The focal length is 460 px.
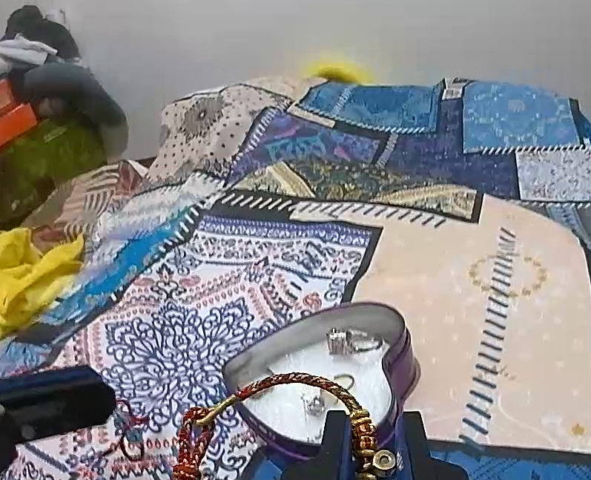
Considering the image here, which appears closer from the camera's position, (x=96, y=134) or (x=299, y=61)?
(x=299, y=61)

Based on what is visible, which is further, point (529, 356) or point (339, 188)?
point (339, 188)

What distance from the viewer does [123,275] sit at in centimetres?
39.3

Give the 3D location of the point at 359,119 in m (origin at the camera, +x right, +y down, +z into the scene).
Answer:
(0.110, -0.223, 0.813)

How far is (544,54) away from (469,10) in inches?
10.96

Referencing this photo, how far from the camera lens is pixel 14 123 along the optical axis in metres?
1.411

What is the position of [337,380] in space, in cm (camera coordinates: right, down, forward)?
(2.1, 7.1, 22.6)

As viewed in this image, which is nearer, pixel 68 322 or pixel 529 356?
pixel 529 356

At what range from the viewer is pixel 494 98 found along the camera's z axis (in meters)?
0.717

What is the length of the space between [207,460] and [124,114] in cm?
185.7

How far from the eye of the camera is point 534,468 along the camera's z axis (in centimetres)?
15.8

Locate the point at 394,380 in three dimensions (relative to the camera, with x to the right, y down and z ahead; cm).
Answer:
(4.7, 6.8, 21.1)

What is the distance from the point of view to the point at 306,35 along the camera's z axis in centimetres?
144.9

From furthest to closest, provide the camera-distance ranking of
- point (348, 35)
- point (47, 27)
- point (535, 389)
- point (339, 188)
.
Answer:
point (47, 27), point (348, 35), point (339, 188), point (535, 389)

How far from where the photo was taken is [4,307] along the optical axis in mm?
588

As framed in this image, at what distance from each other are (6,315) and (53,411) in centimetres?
58.4

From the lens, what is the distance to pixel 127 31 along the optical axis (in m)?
1.601

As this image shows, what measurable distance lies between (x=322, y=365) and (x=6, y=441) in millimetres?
167

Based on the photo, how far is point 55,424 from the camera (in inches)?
5.00

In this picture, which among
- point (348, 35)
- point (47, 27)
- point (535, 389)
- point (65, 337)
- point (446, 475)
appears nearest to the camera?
point (446, 475)

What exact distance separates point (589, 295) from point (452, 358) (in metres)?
0.108

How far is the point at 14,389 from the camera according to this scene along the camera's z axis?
0.128 meters

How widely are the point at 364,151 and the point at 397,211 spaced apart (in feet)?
1.195
